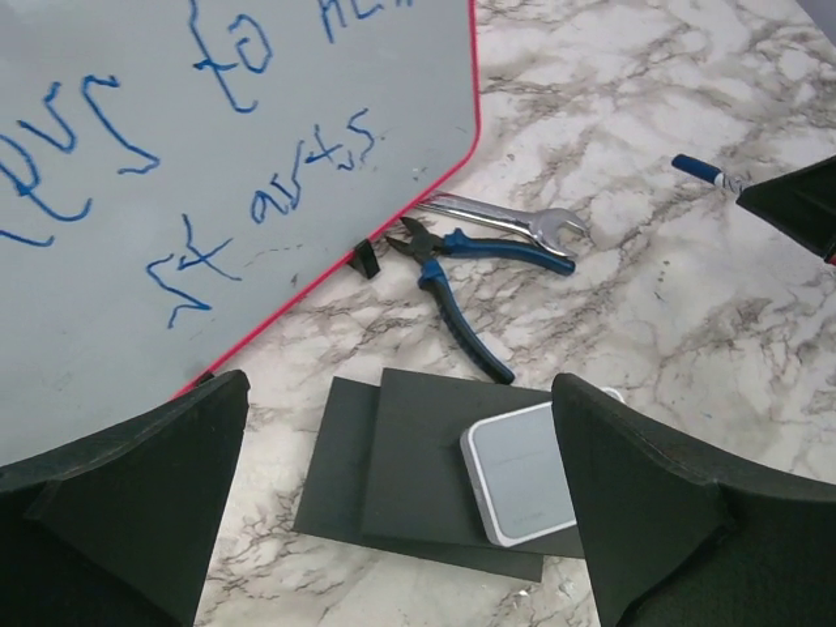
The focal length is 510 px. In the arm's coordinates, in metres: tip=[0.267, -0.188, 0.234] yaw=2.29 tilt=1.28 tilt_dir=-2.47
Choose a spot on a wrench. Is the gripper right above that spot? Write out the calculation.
Wrench: pixel (538, 225)
Going straight down, the gripper lands at: (364, 464)
Error right in the image ~ 0.139 m
Error up in the image ~ 0.201 m
Image right, in the arm's axes = (cos(yaw), sin(yaw)) = (cos(2.29), sin(2.29)) = (-0.659, 0.752)
Image up, in the arm's axes = (-sin(yaw), cos(yaw)) = (-0.752, -0.659)
Move = error right * image right + error up * image up = 0.139 * (-0.659, 0.752) + 0.201 * (-0.752, -0.659) = (-0.243, -0.028) m
Goal = tip + move = (0.267, -0.188) + (-0.243, -0.028) = (0.024, -0.216) m
Length of the move = sqrt((-0.243)**2 + (-0.028)**2) = 0.245 m
Lined up (within 0.02 m)? 0.245 >= 0.02, so no
